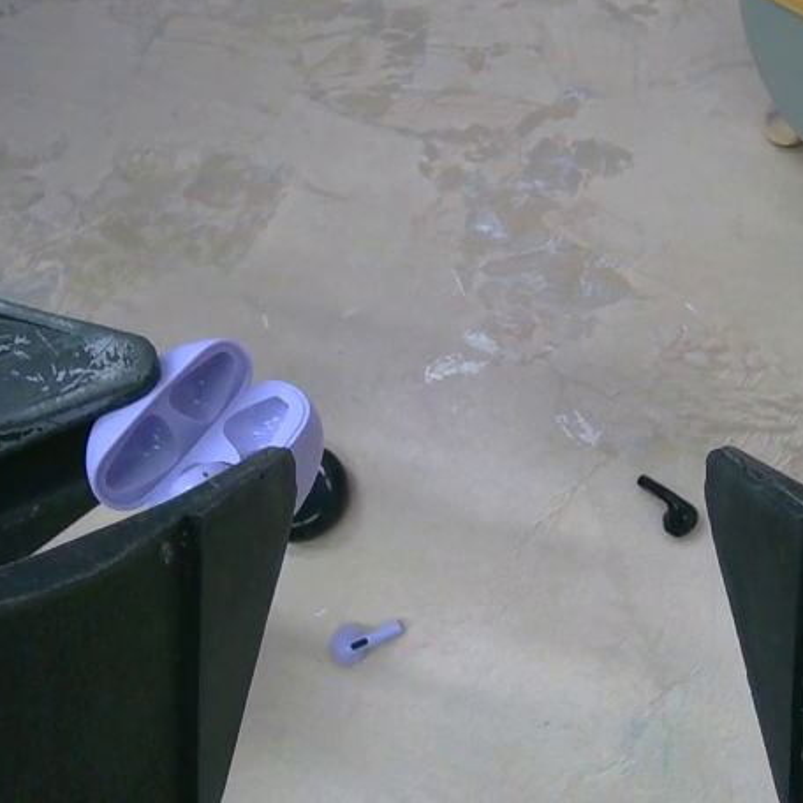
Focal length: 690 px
**Suppose the black earbud @ column 682, row 516 slid a tiny bit left within the picture. Would its on-screen distance from the lilac earbud @ column 354, row 640 grow?**
no

**Suppose the image were accidentally flipped horizontally. Would the lilac earbud @ column 354, row 640 then show up to the right or left of the black earbud @ column 682, row 516?**
right

**To put the charging case @ column 201, row 419 at the image centre by sliding the object itself, should it move left or right?**
right

**If an object at the centre and the charging case @ column 201, row 419 were listed from right to left, would the charging case @ column 201, row 419 be listed before or after the centre object?**
after

